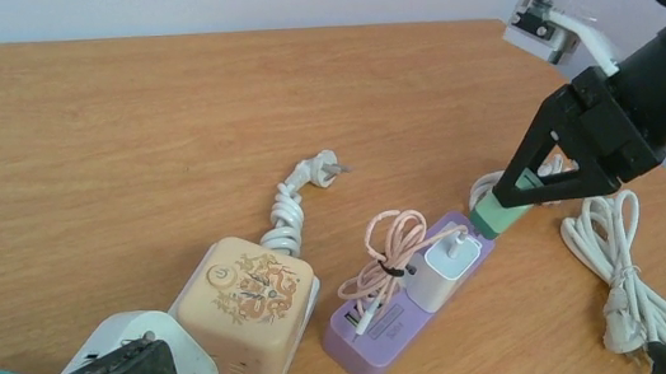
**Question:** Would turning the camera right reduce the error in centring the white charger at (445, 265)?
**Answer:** yes

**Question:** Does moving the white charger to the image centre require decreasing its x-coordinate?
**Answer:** yes

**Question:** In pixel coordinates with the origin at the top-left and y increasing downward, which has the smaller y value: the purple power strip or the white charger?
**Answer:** the white charger

